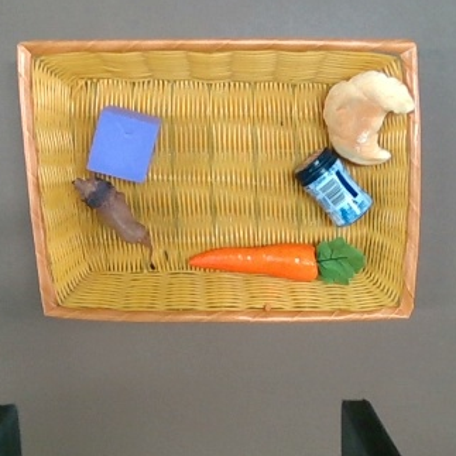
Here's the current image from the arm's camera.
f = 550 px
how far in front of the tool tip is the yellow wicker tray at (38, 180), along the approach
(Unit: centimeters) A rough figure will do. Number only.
39
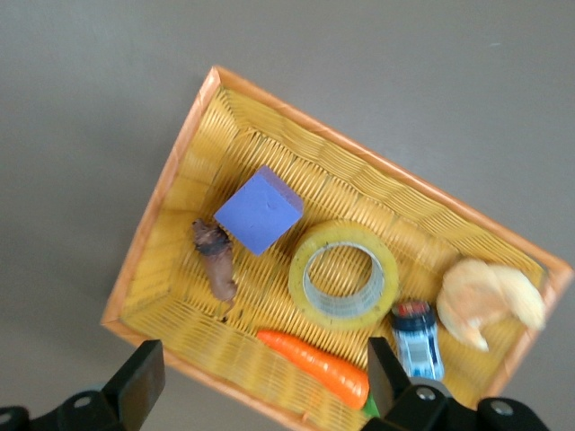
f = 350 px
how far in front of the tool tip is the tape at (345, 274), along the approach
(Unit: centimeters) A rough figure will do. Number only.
23
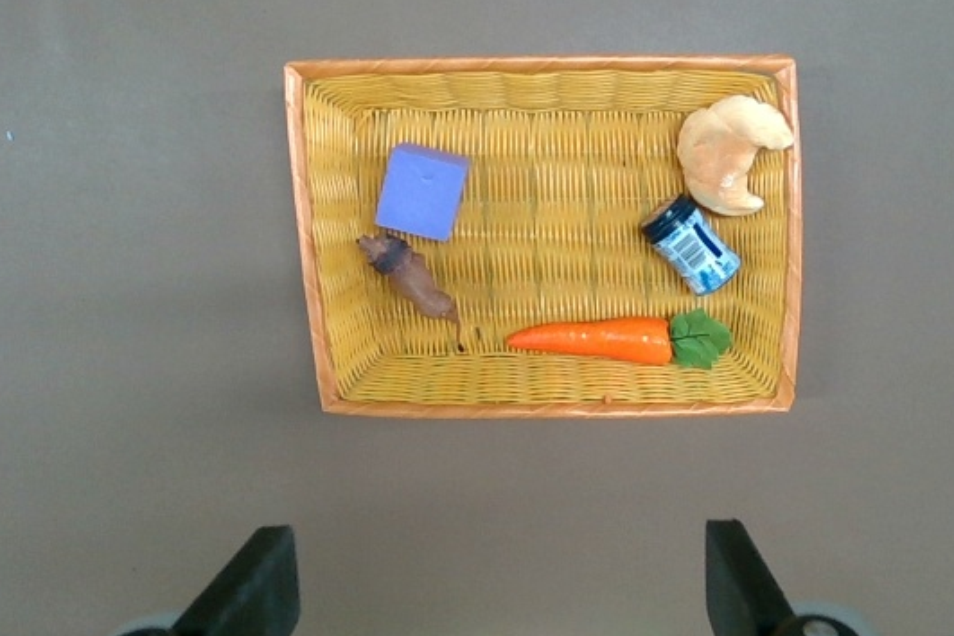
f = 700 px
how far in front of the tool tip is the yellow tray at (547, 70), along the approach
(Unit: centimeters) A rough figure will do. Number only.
38
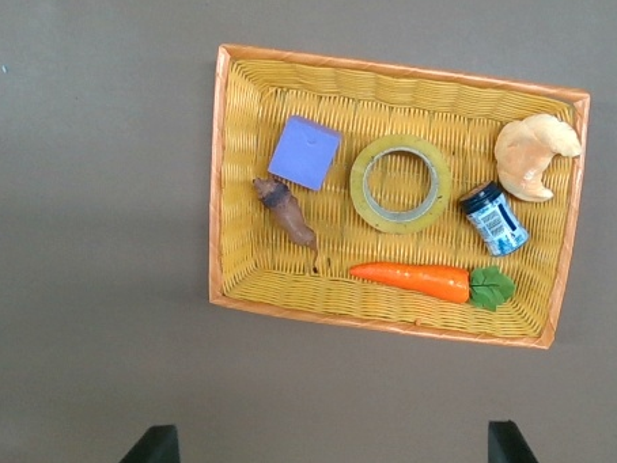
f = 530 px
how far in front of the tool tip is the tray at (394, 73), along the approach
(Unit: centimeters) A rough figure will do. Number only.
40
